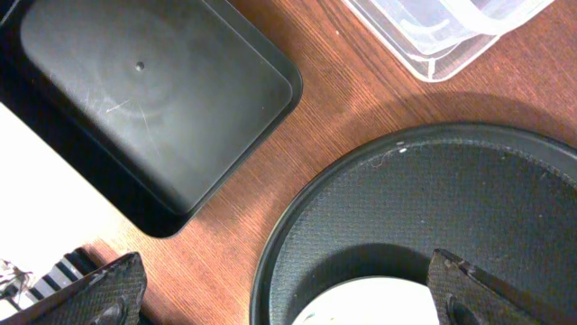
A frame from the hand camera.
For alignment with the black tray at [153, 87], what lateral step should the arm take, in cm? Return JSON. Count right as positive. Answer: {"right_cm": -12.6}
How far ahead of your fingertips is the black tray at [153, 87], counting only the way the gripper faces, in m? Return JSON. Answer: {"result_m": 0.204}
